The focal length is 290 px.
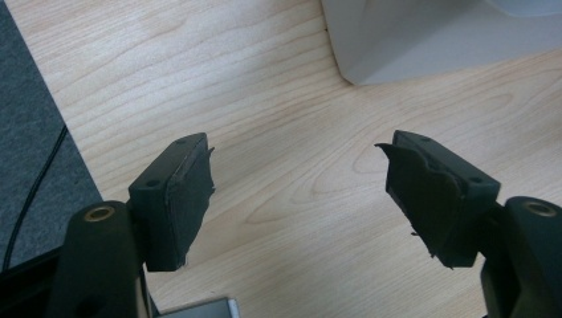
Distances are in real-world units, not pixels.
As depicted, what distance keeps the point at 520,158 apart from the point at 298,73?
0.171 m

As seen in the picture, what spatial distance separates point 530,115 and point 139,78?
10.71 inches

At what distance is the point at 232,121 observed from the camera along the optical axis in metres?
0.184

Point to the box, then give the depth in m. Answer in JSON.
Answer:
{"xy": [424, 40], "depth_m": 0.113}

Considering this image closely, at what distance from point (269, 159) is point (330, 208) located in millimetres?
51

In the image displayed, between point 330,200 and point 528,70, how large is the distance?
0.175m

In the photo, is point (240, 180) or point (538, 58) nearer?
point (240, 180)

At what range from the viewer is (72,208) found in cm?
81.8

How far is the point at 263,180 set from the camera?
7.28 inches

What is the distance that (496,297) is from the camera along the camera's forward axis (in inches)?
2.51

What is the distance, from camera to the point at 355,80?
0.175 metres

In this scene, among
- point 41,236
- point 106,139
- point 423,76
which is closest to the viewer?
point 106,139

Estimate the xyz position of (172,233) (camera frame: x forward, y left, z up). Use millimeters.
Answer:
(77, 29, -20)

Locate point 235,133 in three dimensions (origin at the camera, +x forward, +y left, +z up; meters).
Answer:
(0.184, 0.029, 0.017)

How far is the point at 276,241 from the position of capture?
7.28 inches

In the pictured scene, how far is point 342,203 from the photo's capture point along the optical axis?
190 mm

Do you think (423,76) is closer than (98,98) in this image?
No

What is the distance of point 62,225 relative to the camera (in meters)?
0.815
